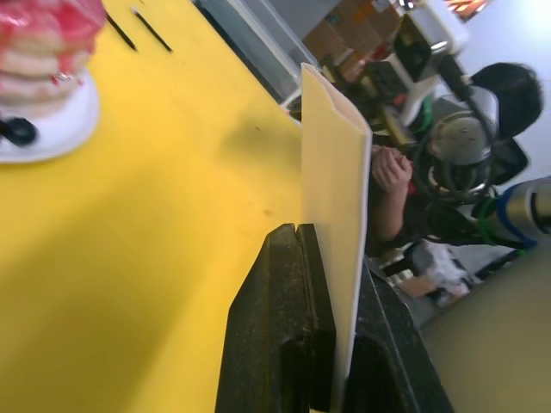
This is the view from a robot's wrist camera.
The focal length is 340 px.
what depth is point <281, 123> at
A rough figure will do.
~18 in
Report the point-to-point distance between point <331, 101> and point <281, 123>. A rough figure will do.
~16 in
how far behind point <194, 292>, depth-wise, is point <442, 154>? A rough figure will do.
~7 in
At what distance from the camera does point <21, 20> appear? A rough figure will do.
~5 in
Depth to point <248, 129>, please. A rough figure will do.
~14 in
